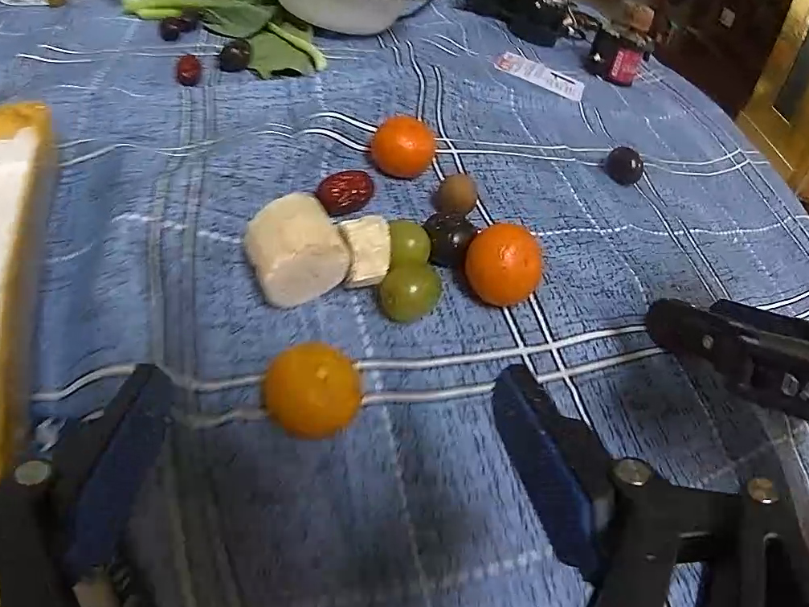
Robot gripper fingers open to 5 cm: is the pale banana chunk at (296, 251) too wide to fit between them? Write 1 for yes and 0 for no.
0

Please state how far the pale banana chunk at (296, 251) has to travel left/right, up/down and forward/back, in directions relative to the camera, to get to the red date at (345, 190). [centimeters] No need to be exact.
right 2 cm, up 3 cm, forward 5 cm

